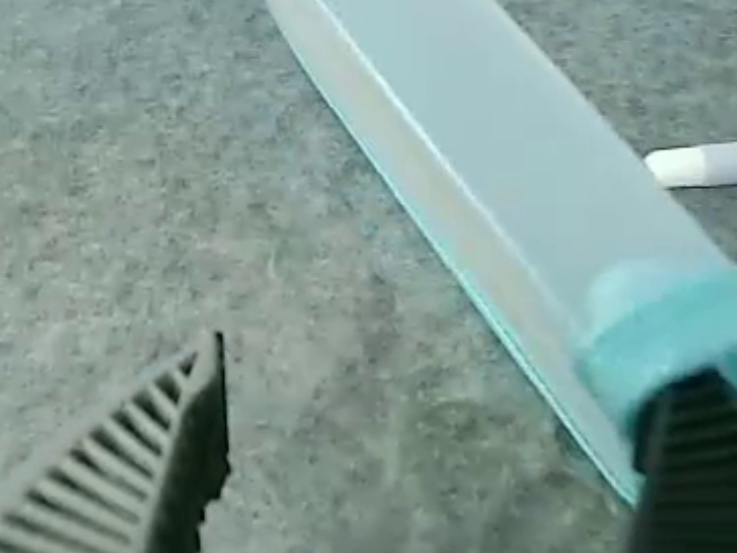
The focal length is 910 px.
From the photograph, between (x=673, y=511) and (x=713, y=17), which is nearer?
(x=673, y=511)

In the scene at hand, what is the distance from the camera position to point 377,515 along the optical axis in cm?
21.0

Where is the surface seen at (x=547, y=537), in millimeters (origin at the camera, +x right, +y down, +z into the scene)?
(38, 56, 203)

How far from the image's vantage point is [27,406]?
0.236 meters

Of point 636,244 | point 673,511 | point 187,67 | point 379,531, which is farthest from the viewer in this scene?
point 187,67

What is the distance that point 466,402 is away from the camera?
22.1 cm

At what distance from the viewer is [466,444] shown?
0.708 ft

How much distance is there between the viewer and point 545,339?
5.07 inches

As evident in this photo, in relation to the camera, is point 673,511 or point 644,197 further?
point 644,197

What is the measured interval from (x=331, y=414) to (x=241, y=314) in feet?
0.124

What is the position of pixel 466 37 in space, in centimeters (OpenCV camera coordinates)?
(1.6, -3.8, 14.3)

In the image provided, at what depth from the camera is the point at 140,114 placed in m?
0.285

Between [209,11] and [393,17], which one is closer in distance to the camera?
[393,17]

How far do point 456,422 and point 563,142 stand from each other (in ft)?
0.334

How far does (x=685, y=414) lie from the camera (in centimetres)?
10.8

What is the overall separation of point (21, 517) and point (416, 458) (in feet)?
0.437

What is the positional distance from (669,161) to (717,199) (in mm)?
15

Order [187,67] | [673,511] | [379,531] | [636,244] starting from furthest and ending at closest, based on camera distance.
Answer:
[187,67], [379,531], [636,244], [673,511]

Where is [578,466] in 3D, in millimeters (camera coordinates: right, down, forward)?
(47, 42, 210)

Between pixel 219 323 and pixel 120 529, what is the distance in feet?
0.495

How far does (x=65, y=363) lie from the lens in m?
0.241

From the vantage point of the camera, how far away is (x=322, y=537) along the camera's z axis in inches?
8.23
